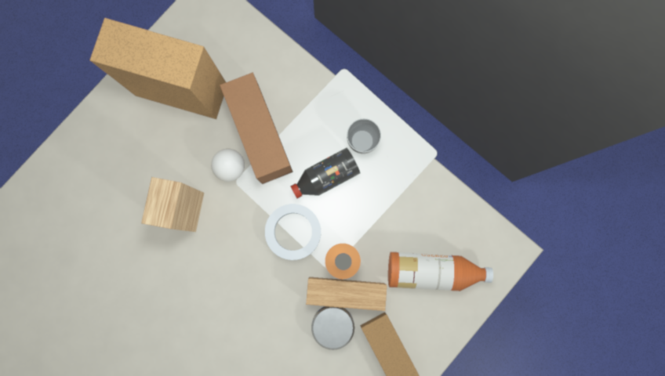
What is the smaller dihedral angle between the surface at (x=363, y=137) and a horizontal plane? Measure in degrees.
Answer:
0
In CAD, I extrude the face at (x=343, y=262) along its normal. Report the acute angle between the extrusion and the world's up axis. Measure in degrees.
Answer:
0
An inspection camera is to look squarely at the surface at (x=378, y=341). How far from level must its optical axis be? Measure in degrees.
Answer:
90
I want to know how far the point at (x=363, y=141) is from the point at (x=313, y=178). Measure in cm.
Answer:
14.5
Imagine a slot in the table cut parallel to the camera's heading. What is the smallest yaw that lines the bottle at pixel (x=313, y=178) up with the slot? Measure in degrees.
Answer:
60
